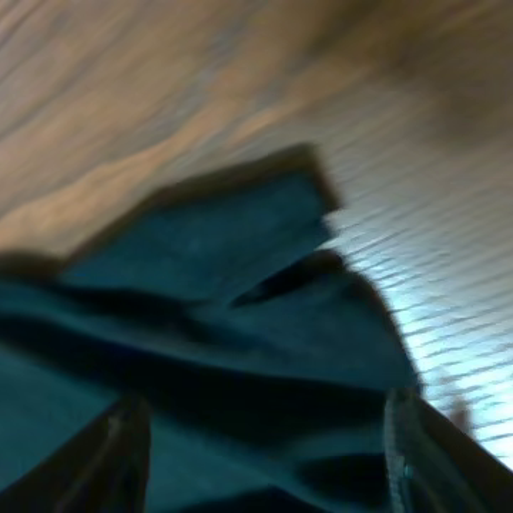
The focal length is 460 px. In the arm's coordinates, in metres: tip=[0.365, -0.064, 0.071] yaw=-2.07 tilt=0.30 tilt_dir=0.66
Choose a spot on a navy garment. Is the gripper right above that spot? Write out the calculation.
Navy garment: at (205, 315)
Where the gripper would land: (322, 291)
Offset right in the image ≈ -0.045 m
Offset up in the image ≈ -0.015 m
Image right, in the arm's axes = (cos(yaw), sin(yaw)) = (cos(-2.07), sin(-2.07)) = (-0.479, -0.878)
Image up, in the arm's axes = (-sin(yaw), cos(yaw)) = (0.878, -0.479)
Move = offset right * image right + offset up * image up = -0.045 * (-0.479, -0.878) + (-0.015) * (0.878, -0.479) = (0.008, 0.047) m
Goal = tip + move = (0.365, -0.064) + (0.008, 0.047) = (0.373, -0.017) m
Length of the move = sqrt(0.008^2 + 0.047^2) = 0.048 m
Lined up (within 0.02 m)? 0.048 >= 0.02, so no
